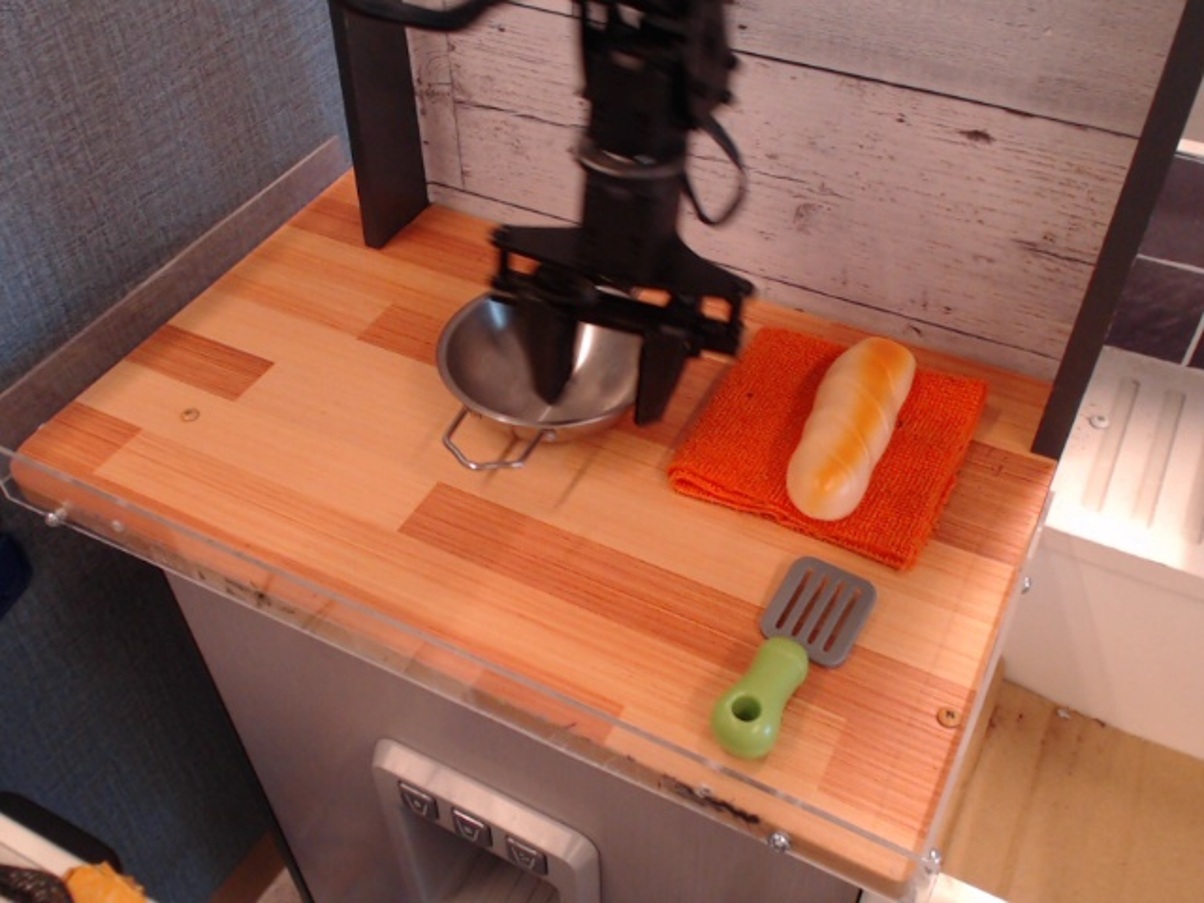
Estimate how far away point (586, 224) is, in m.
0.410
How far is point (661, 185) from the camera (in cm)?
39.3
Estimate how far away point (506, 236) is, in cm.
43.1
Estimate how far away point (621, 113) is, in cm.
38.0
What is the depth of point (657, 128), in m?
0.377
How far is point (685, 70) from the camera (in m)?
0.363
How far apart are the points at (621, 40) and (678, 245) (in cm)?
8.4
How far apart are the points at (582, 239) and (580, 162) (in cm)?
3.2
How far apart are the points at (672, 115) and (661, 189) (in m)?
0.025
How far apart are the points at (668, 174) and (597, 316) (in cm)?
7.2
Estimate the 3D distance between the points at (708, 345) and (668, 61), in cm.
10.8
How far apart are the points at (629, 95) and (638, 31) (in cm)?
2.9
